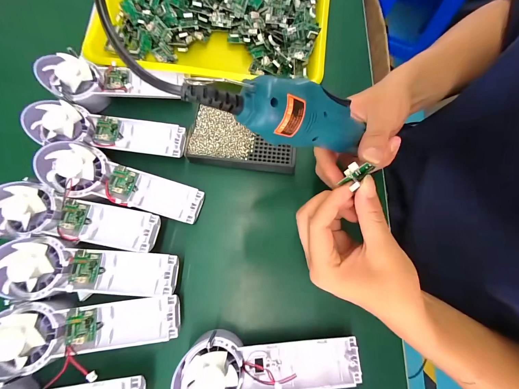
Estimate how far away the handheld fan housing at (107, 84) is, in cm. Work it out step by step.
Opposite edges: (33, 71), (180, 98)
Actual size ≈ 20.1 cm
Apparent size = √((180 - 33)² + (98 - 71)²) = 149 px
Focal length ≈ 230 px
Depth = focal length · actual size / apparent size = 230 · 20.1 / 149 = 31.0 cm
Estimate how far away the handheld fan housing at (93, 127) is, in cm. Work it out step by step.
Opposite edges: (20, 119), (186, 135)
Actual size ≈ 20.2 cm
Apparent size = √((186 - 20)² + (135 - 119)²) = 167 px
Depth = focal length · actual size / apparent size = 230 · 20.2 / 167 = 27.8 cm
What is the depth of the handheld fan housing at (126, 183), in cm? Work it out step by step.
Opposite edges: (34, 154), (198, 214)
Actual size ≈ 20.2 cm
Apparent size = √((198 - 34)² + (214 - 154)²) = 175 px
Depth = focal length · actual size / apparent size = 230 · 20.2 / 175 = 26.5 cm
